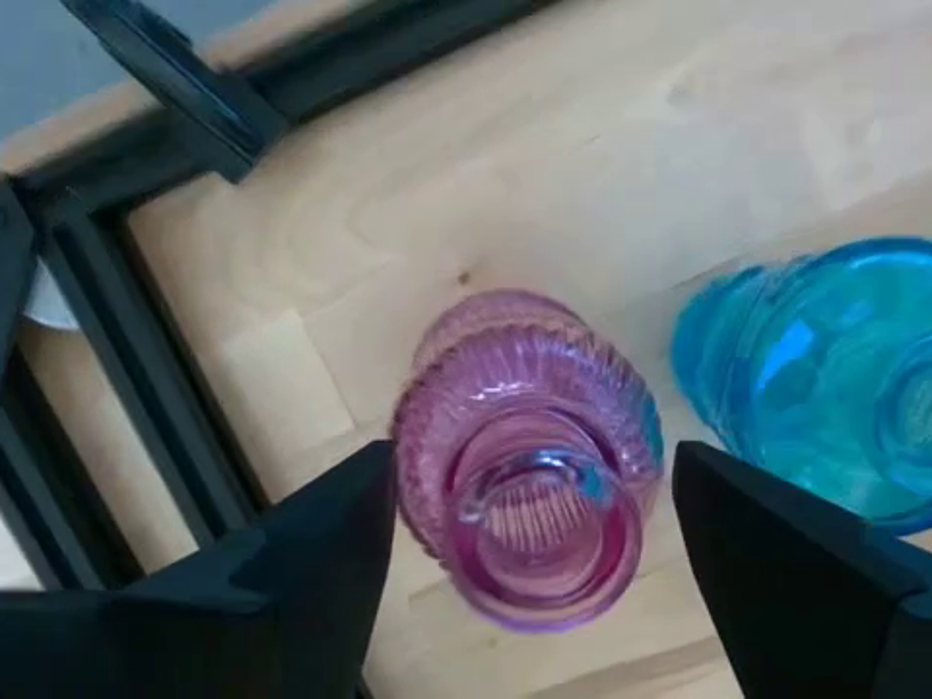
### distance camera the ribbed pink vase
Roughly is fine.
Approx. 0.11 m

